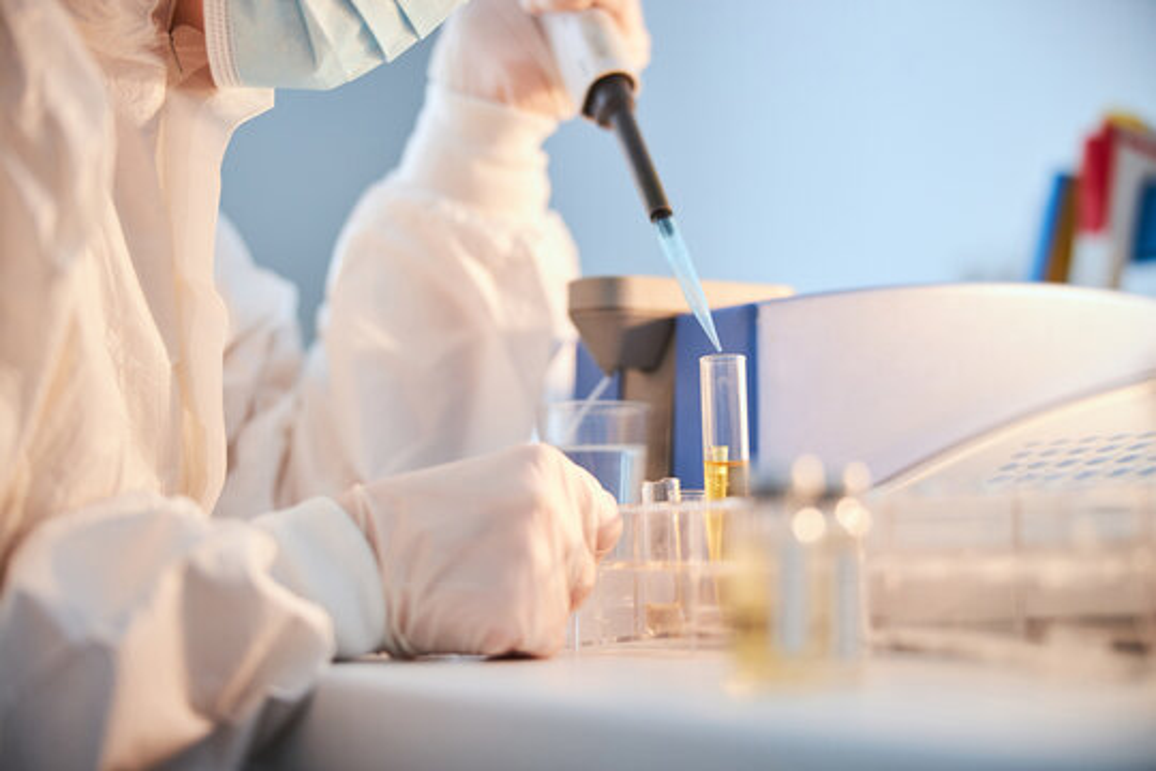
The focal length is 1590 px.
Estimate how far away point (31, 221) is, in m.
0.615
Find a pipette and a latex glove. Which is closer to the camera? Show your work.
Pipette: pixel (615, 112), depth ~ 94.2 cm
Latex glove: pixel (487, 551), depth ~ 66.4 cm
Compare the depths: 66.4 < 94.2
Closer: latex glove
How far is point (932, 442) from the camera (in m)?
0.842
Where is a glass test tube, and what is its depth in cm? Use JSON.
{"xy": [724, 437], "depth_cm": 80.3}
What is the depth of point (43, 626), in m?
0.581
